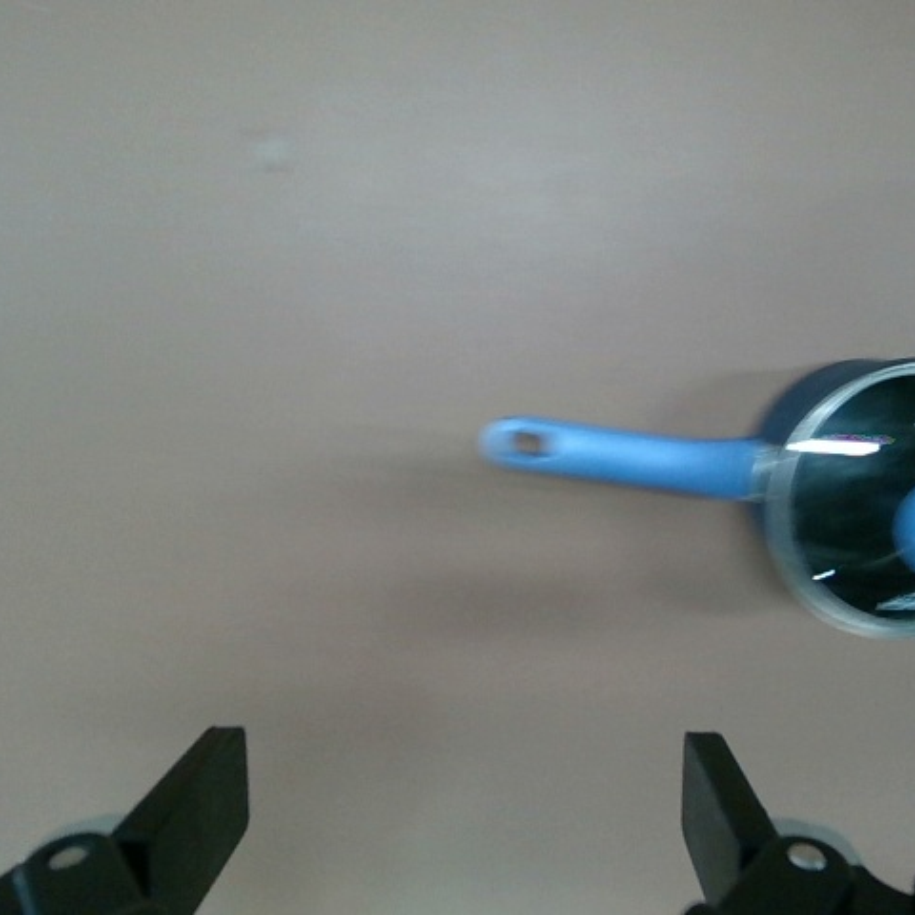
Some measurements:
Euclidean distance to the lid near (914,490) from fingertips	353 mm
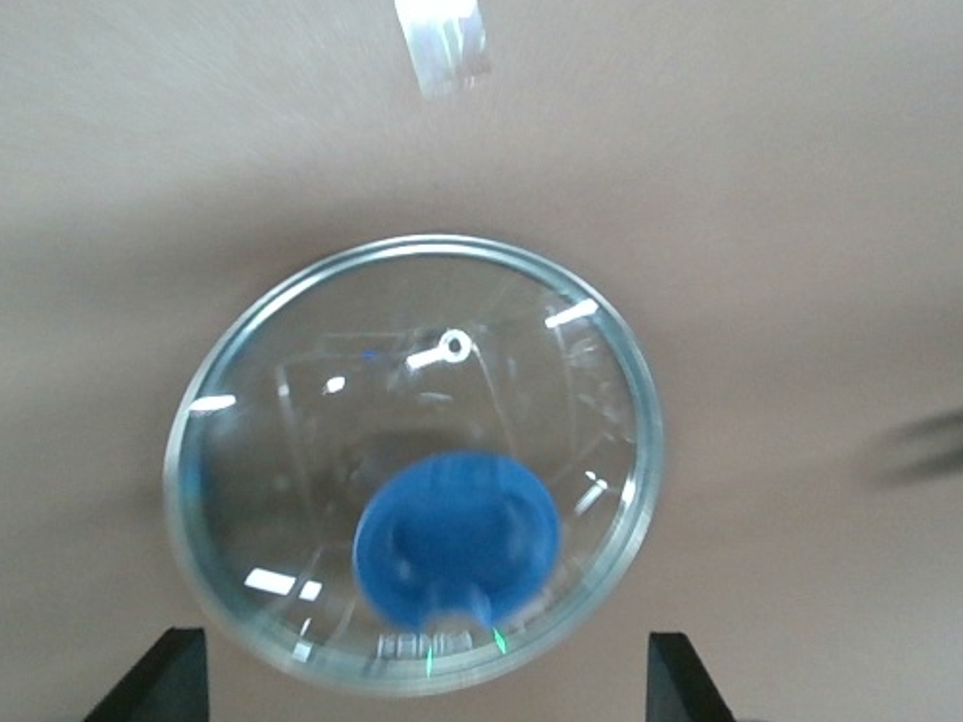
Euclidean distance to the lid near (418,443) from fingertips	108 mm
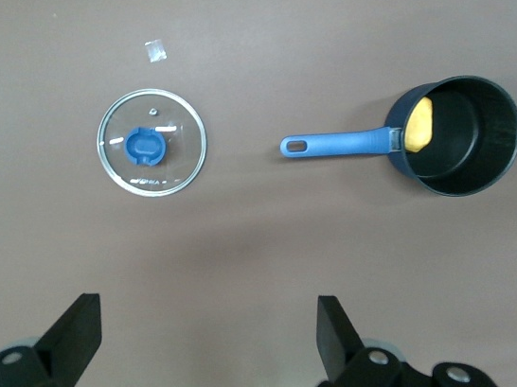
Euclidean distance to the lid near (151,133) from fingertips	414 mm
